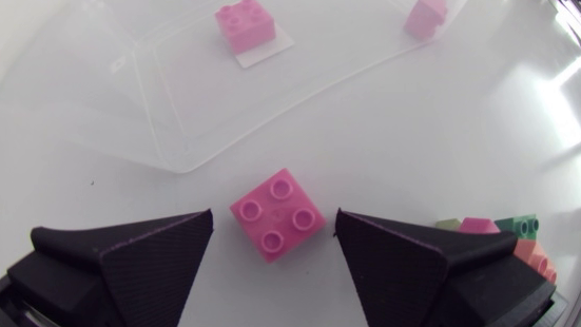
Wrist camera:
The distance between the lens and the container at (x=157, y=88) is 14.4 centimetres.
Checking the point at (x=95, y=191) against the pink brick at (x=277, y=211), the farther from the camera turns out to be the point at (x=95, y=191).
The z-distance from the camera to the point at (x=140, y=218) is 12.0 centimetres.
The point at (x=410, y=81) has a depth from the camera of 13.7 centimetres.
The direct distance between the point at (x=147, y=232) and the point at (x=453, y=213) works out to 14.7 centimetres.
